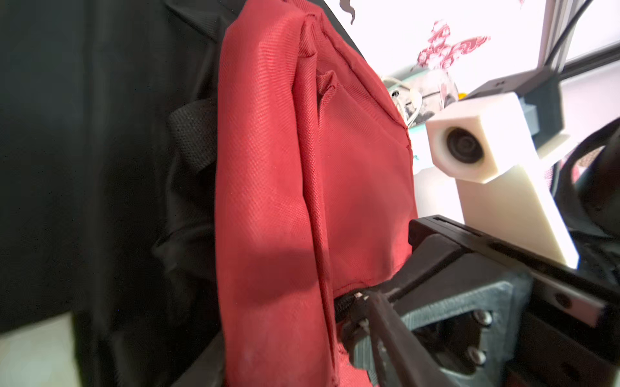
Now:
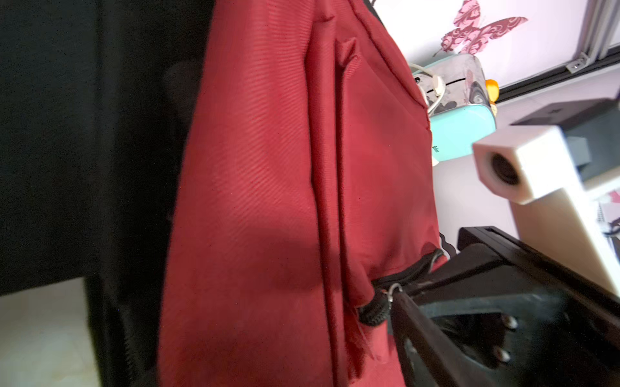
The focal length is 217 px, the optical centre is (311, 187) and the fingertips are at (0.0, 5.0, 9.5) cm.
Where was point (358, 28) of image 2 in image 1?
[338, 60]
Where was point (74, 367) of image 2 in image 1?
out of view
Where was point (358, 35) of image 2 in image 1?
[338, 66]
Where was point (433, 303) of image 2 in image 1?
[407, 315]
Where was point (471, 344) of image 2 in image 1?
[443, 350]
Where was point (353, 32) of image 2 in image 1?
[333, 64]
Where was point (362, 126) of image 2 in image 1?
[343, 147]
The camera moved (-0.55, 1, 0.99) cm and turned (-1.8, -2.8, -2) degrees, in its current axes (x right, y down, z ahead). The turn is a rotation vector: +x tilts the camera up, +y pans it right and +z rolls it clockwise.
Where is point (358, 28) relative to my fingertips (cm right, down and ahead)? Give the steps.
Same point in image 1: (338, 60)
Lens distortion: small
With the camera's turn undone = (338, 60) rotated by (1.8, 2.8, 2) degrees = (354, 51)
Parallax in y = 51 - 28 = 23 px
Pixels from centre = 51 - 187 = -136 px
Depth = (focal length * move down - pixels from centre * move ahead) / parallax = (217 * 1 - (-136) * 0.99) / 23 = (217 - (-134.64)) / 23 = 351.64 / 23 = 15.3 cm
Right of the camera: about 3.4 cm
Down from the camera: about -10.6 cm
Offset = (right, down, depth) - fingertips = (3.4, -10.6, 15.3) - (0.0, 5.0, 9.5) = (3.4, -15.6, 5.8) cm
Between the fingers? no
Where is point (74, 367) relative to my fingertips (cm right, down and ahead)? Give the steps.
Same point in image 1: out of view, so can't triangulate
Estimated depth: about 11.5 cm
Right of the camera: about -12.6 cm
Down from the camera: about 9.0 cm
Offset = (right, down, depth) - fingertips = (-12.6, 9.0, 11.5) - (0.0, 5.0, 9.5) = (-12.6, 4.0, 2.0) cm
Between the fingers? no
